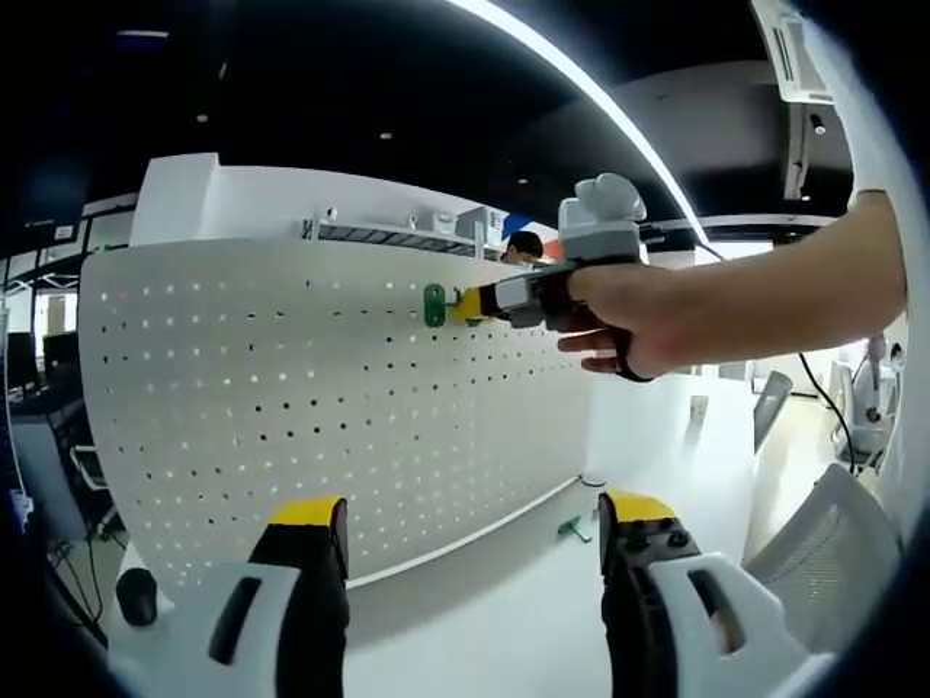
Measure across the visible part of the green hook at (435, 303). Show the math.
Real span: about 4.4 cm
Opposite edges: (435, 284), (435, 326)
Apparent span = 326 - 284 = 42 px
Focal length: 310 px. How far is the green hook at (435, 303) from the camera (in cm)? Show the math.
Distance from the camera = focal length * real span / apparent span = 310 * 4.4 / 42 = 32.5 cm
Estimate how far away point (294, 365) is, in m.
0.23
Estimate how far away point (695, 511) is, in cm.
36.3
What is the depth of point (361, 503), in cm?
27.6
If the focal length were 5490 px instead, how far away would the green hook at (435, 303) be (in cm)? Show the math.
Distance from the camera = focal length * real span / apparent span = 5490 * 4.4 / 42 = 575.1 cm
